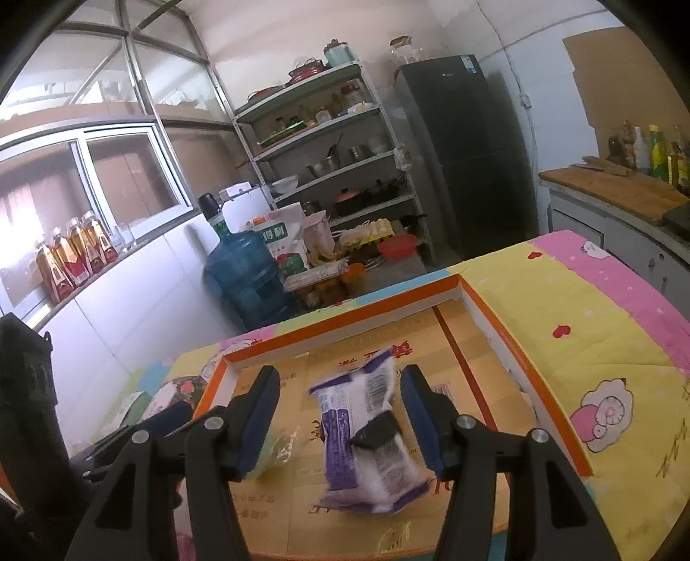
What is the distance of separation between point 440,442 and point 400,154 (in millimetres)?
1831

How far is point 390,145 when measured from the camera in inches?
71.38

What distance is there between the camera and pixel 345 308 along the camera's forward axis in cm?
36.2

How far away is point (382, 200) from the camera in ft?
6.00

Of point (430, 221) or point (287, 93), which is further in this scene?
point (430, 221)

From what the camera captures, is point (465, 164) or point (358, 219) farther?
point (358, 219)

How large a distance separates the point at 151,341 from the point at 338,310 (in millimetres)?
635

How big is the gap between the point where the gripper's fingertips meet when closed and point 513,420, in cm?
12.0

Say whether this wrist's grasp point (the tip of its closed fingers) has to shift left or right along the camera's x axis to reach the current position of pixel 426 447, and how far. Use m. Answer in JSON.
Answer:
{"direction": "right", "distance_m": 0.027}

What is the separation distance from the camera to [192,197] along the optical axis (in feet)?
3.55

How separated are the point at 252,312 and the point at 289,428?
0.90 m

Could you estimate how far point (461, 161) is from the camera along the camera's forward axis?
4.619 ft

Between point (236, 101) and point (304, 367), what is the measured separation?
242.0cm

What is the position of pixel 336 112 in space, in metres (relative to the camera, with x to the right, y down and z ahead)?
(-0.047, -1.484, 1.692)

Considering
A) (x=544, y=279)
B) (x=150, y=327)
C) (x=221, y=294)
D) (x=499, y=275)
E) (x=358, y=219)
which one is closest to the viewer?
(x=544, y=279)

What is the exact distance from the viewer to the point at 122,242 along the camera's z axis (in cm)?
60.0

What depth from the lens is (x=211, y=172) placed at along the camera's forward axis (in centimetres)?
143.6

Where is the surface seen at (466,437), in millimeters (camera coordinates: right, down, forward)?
(38, 42, 67)

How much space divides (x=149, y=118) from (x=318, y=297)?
1.24 metres

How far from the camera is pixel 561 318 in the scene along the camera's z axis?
0.18m

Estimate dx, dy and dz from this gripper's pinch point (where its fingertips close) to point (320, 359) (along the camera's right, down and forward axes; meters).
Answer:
(-0.024, 0.026, 0.153)

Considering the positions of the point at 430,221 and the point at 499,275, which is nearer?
the point at 499,275

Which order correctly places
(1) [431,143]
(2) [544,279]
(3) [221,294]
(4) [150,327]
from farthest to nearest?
(1) [431,143], (3) [221,294], (4) [150,327], (2) [544,279]

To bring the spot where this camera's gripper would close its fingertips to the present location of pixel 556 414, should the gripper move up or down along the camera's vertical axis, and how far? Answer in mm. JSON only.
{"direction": "down", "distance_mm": 28}

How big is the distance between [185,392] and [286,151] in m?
2.12

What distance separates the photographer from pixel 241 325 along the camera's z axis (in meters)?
1.11

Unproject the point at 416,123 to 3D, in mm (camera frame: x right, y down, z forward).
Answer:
(517, -1235, 1477)
